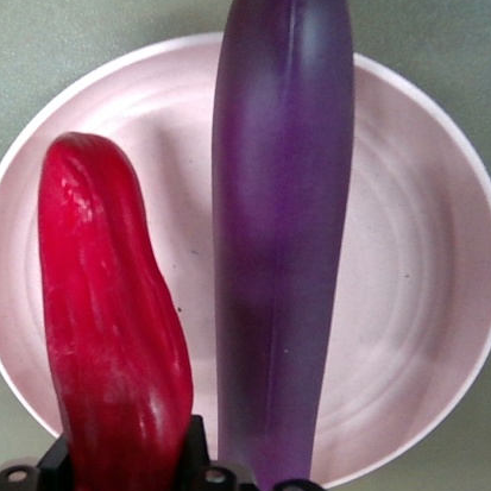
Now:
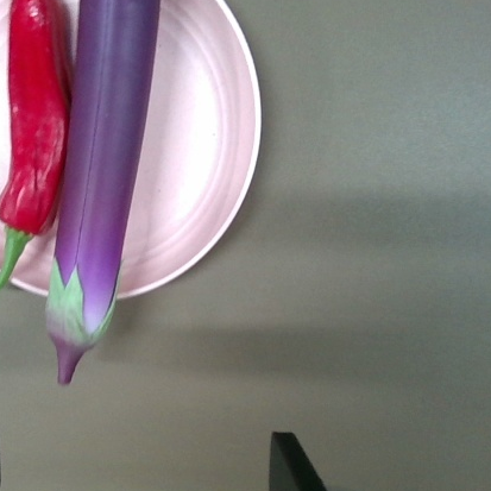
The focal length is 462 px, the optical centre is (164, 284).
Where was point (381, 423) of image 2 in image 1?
out of view
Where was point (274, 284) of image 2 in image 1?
[488, 429]
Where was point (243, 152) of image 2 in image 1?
[464, 312]
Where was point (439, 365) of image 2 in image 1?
out of view
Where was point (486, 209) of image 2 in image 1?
out of view
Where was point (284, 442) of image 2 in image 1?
on the gripper
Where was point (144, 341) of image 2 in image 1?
out of view
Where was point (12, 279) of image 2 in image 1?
hidden
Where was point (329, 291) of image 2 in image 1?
out of view
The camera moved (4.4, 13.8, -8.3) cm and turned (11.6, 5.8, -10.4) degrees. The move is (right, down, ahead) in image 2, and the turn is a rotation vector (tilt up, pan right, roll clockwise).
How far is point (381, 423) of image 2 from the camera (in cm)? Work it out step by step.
Match in image 1: out of view, so can't triangulate
Depth by eye ≈ 31.0 cm
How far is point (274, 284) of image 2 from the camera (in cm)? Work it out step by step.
Match in image 1: (488, 429)
Lens distortion: small
Without the rotation = (488, 429) rotated by (-11.6, -5.8, 10.4) degrees = (410, 583)
Parallax in y = 583 - 284 = 299 px
Pixels from centre = 583 - 284 = 299 px
Depth = (focal length * move down - pixels from centre * move ahead) / parallax = (462 * 13.8 - 299 * (-8.3)) / 299 = (6375.6 - (-2481.7)) / 299 = 8857.3 / 299 = 29.6 cm
